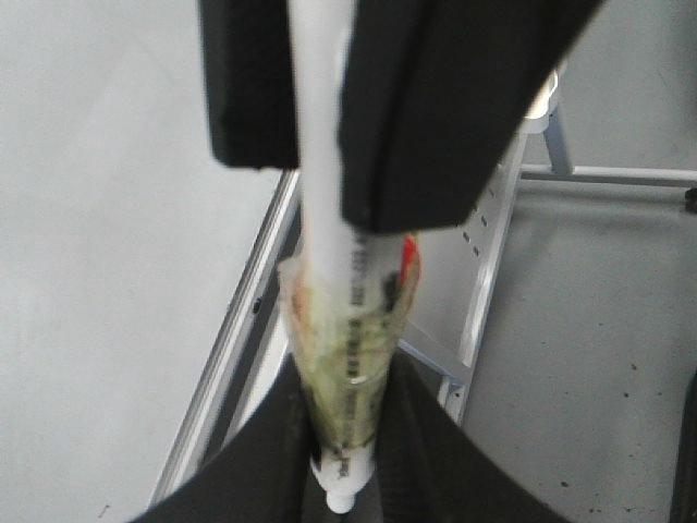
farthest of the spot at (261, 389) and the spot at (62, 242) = the spot at (261, 389)
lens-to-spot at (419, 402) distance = 9 centimeters
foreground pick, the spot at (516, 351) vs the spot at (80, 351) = the spot at (80, 351)
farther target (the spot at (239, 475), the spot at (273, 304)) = the spot at (273, 304)
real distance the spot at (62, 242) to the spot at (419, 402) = 16 centimeters
